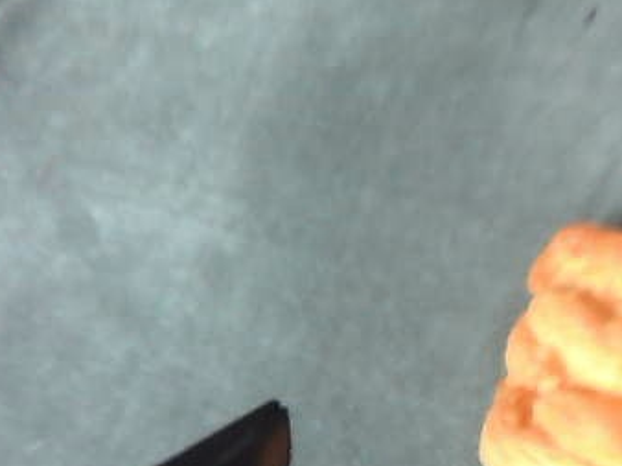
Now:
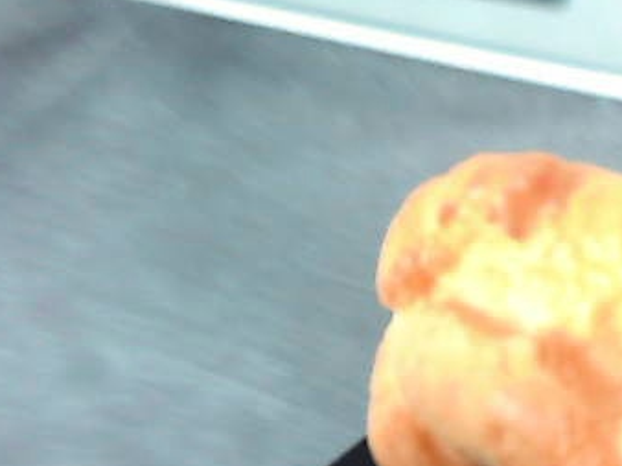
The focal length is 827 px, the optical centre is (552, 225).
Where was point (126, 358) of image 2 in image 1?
[109, 214]
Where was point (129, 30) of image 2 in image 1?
out of view
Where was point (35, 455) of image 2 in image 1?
[43, 309]
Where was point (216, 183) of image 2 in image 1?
[174, 44]
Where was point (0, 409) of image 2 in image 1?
[12, 273]
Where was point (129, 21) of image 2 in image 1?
out of view
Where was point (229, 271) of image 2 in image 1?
[190, 125]
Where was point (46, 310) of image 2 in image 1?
[42, 181]
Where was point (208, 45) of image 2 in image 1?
out of view
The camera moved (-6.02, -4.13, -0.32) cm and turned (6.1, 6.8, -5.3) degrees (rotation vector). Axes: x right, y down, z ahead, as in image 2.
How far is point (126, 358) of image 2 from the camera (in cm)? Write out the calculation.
Match in image 1: (109, 214)
Lens distortion: small
Corrected for the turn = (109, 214) rotated by (-6.1, -6.8, 5.3) degrees = (-28, 256)
Disparity in x = -28 - 126 = -154 px
Pixels from centre = -28 - 552 = -580 px
Depth = (focal length × move right - pixels from centre × move ahead) / disparity = (827 × (-6.02) - (-580) × (-0.32)) / (-154) = (-4978.54 - 185.6) / (-154) = -5164.14 / (-154) = 33.5 cm
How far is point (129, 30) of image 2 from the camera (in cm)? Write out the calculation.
Match in image 1: out of view, so can't triangulate
Estimated depth ≈ 41.0 cm
